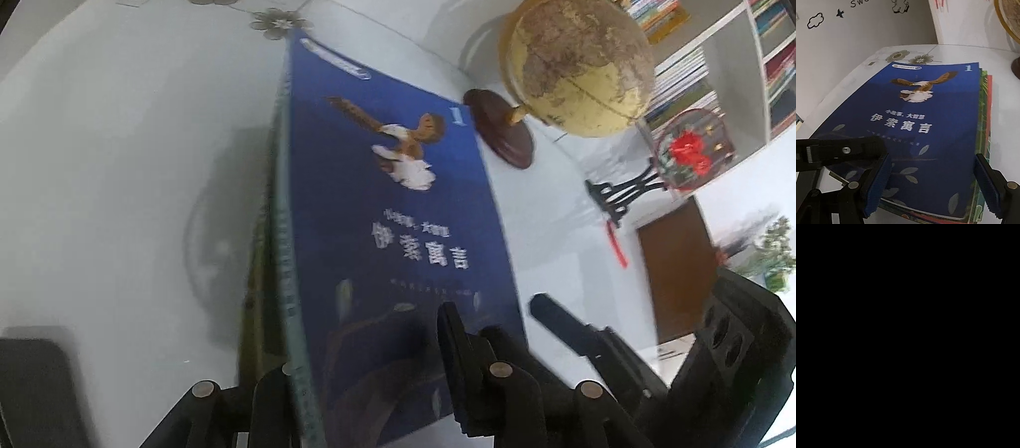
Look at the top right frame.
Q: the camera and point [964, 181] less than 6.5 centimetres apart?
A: No
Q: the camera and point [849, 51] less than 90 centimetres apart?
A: No
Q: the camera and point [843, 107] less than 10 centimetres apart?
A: No
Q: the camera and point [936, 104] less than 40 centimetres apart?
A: Yes
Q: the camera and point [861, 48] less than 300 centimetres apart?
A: Yes
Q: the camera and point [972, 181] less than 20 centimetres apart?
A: Yes
